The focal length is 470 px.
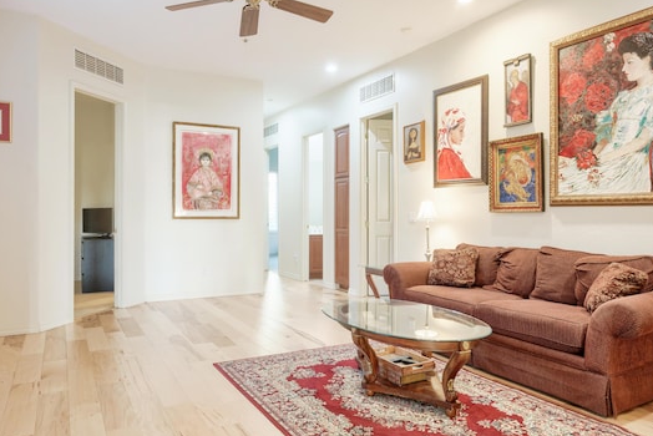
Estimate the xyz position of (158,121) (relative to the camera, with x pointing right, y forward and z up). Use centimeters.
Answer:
(-214, 611, 123)

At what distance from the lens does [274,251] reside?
12518 millimetres

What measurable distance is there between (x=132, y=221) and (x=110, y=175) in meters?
2.23

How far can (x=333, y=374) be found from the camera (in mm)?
3236

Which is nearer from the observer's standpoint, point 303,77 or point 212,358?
point 212,358

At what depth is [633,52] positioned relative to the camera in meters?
3.35

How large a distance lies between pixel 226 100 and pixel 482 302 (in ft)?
15.0

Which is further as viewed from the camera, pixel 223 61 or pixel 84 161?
pixel 84 161

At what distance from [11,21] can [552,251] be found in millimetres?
5167

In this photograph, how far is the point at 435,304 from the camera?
3.85 m

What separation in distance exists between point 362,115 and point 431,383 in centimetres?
432

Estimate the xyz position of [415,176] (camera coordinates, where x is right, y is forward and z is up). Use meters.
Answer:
(1.04, 5.51, 0.48)

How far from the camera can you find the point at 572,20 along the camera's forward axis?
378 cm

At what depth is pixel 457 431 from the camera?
2362 mm

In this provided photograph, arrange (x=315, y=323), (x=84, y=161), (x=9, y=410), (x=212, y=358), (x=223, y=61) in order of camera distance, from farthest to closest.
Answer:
(x=84, y=161) → (x=223, y=61) → (x=315, y=323) → (x=212, y=358) → (x=9, y=410)

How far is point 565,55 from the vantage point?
3822 mm

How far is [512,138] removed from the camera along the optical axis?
4.23 m

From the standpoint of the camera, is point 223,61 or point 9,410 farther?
point 223,61

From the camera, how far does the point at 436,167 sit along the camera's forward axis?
16.9 feet

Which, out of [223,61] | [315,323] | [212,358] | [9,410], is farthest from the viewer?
[223,61]

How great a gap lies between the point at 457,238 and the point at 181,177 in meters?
3.60

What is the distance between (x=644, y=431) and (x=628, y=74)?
2398 millimetres

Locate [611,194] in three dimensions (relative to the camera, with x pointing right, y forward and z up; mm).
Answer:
(2101, 3469, 169)
